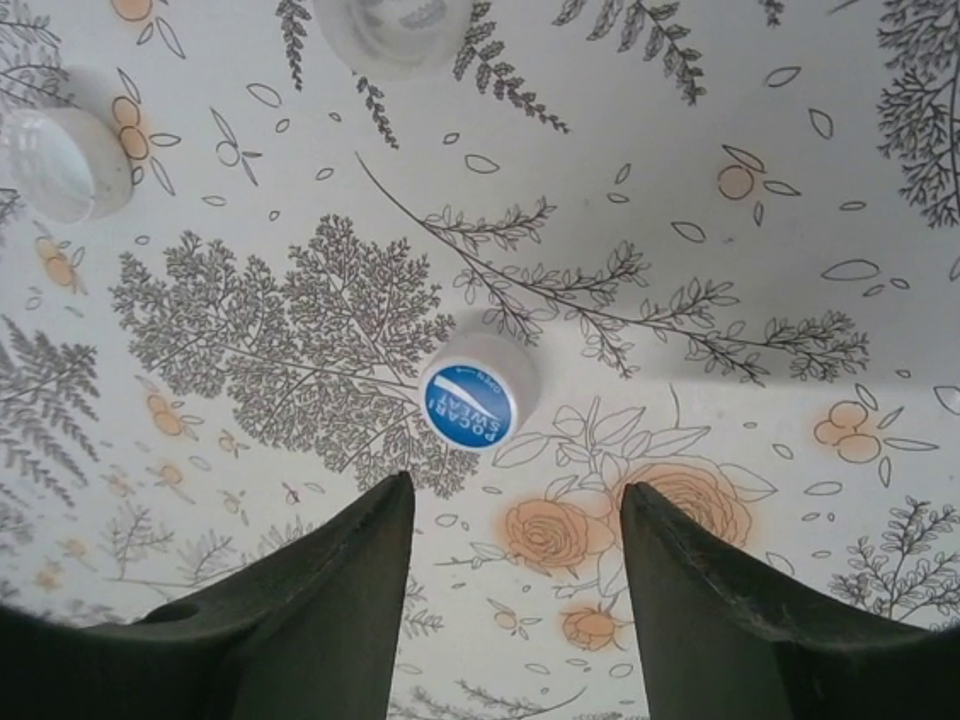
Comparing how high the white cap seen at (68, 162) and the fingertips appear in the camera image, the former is higher.
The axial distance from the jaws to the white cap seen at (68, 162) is 8.8 cm.
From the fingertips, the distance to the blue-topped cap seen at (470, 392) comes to 3.5 cm.
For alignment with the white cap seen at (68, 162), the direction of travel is left.
